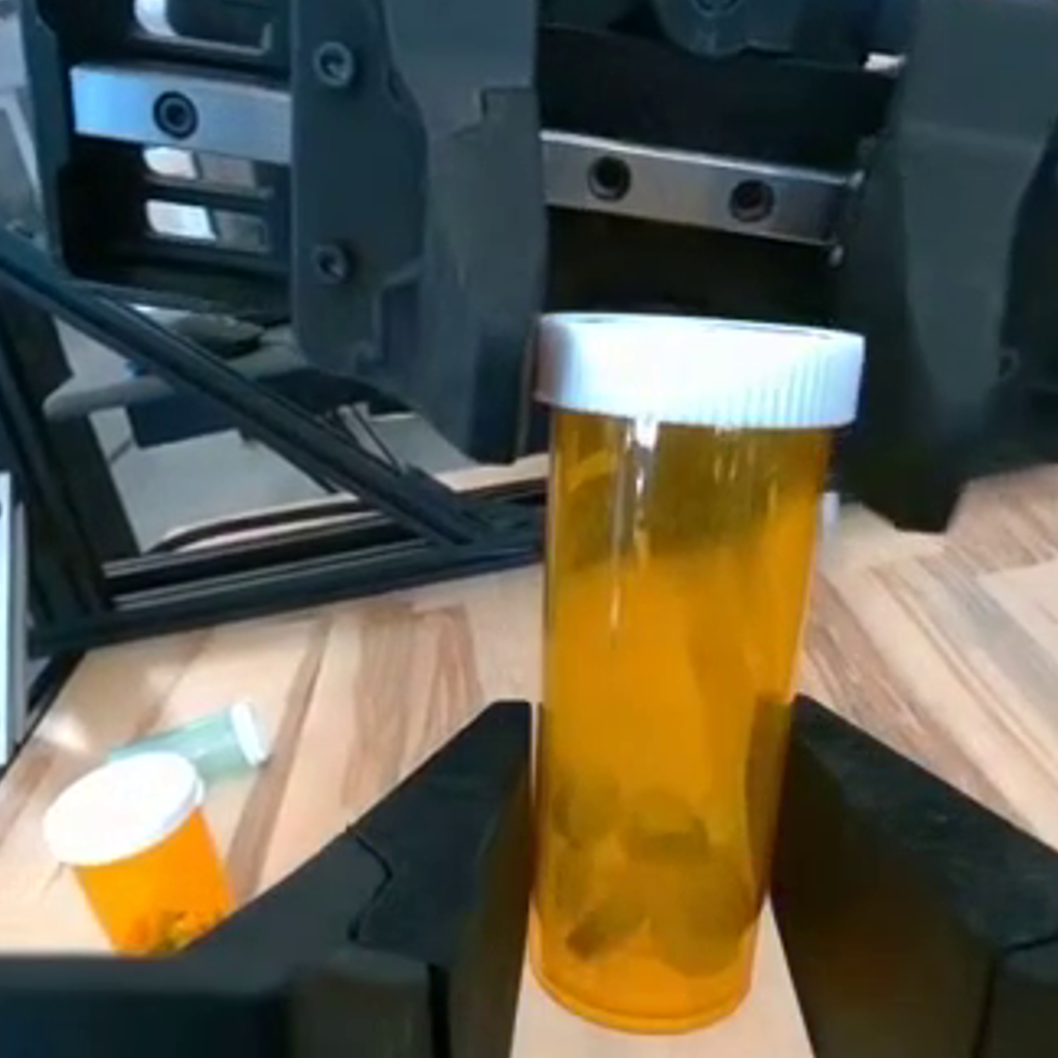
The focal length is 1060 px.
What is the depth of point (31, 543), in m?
0.56
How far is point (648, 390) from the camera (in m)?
0.08
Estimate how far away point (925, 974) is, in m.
0.07
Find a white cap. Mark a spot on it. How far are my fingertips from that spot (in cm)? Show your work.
Where the fingertips would meet: at (644, 744), depth ≈ 10.9 cm
White cap: at (700, 373), depth ≈ 8.2 cm
Ahead = object depth - fingertip depth = 8.2 - 10.9 = -2.7 cm
Right of the fingertips ≈ 0.2 cm
Down from the fingertips ≈ -3.3 cm
Total distance = sqrt(ahead^2 + right^2 + down^2) = sqrt((-2.7)^2 + 0.2^2 + (-3.3)^2) = 4.3 cm
